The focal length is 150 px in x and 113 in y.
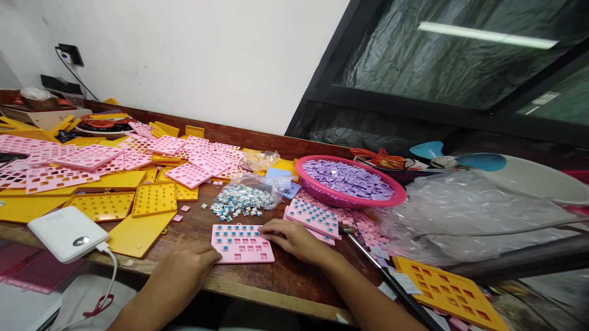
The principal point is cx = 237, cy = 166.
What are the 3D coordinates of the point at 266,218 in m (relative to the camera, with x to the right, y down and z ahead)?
(0.087, 0.207, 0.436)

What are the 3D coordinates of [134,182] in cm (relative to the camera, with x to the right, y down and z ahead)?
(-31.9, 6.9, 45.0)

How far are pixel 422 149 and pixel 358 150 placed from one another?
1.124 ft

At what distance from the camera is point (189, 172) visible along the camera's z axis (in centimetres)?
53.8

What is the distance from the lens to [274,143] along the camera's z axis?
2.489 ft

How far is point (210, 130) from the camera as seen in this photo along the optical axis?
775mm

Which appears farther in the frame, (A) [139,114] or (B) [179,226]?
(A) [139,114]

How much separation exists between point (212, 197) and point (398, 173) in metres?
0.742

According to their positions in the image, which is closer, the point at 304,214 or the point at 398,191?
the point at 304,214

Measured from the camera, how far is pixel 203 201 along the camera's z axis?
456mm

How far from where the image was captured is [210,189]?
1.716ft

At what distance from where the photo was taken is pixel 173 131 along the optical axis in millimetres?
814

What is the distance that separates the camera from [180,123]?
782 millimetres

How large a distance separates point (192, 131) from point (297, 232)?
753 millimetres

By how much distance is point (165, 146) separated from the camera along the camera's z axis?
1.949 feet

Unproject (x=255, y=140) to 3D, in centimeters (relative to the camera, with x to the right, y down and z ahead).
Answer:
(9.1, -17.8, 76.5)

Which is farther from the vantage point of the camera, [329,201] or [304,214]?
[329,201]

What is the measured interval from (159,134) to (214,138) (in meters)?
0.268

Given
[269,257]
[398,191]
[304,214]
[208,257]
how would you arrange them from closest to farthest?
[208,257]
[269,257]
[304,214]
[398,191]

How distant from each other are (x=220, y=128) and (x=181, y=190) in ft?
1.553

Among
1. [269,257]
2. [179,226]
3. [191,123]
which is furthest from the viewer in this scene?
[191,123]

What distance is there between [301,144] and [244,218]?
1.868ft

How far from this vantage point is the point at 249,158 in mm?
661
